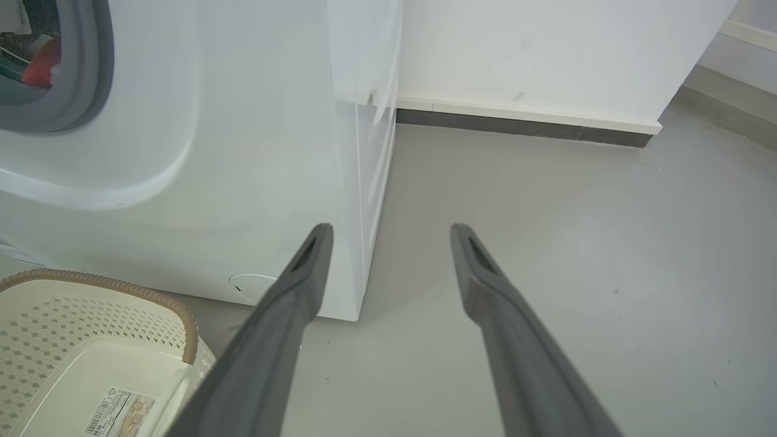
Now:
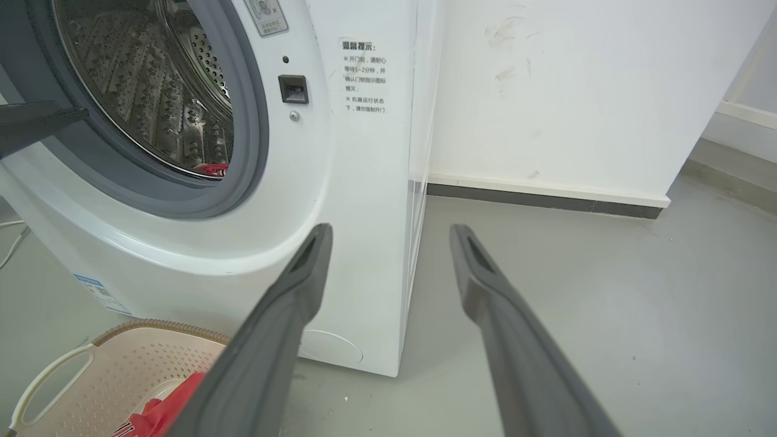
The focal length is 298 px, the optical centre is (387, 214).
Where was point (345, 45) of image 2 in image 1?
out of view
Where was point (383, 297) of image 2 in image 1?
hidden
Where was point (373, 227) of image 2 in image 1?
[286, 121]
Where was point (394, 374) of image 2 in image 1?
[355, 318]
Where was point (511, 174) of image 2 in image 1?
[492, 96]
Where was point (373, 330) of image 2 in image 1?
hidden
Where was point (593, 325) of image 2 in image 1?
[574, 258]
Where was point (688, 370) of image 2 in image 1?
[669, 303]
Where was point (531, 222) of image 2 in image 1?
[512, 151]
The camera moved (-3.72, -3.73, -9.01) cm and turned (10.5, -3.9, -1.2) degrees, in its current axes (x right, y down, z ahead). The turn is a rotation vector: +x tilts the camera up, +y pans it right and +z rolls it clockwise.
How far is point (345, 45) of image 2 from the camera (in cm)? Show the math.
In image 1: out of view, so can't triangulate
Estimated depth ≈ 19.7 cm
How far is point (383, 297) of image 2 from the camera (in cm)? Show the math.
In image 1: hidden, so can't triangulate
Estimated depth ≈ 36.4 cm
